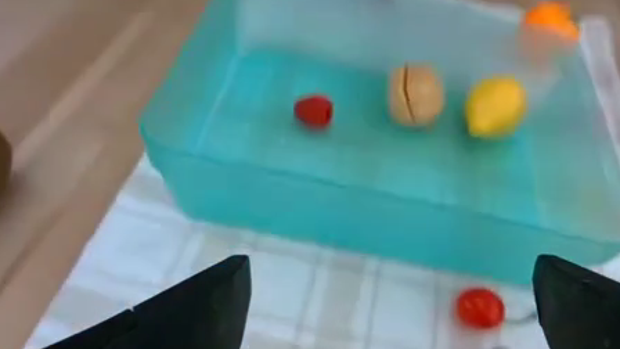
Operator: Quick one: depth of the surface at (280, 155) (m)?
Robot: About 0.300 meters.
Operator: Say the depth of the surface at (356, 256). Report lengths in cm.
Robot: About 26.1 centimeters.
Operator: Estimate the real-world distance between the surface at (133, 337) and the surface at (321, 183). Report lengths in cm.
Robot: About 14.3 centimeters.
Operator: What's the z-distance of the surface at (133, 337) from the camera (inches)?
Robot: About 2.7 inches.
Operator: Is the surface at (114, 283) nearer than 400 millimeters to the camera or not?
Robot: Yes.
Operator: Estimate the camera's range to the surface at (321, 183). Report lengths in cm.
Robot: About 20.7 centimeters.
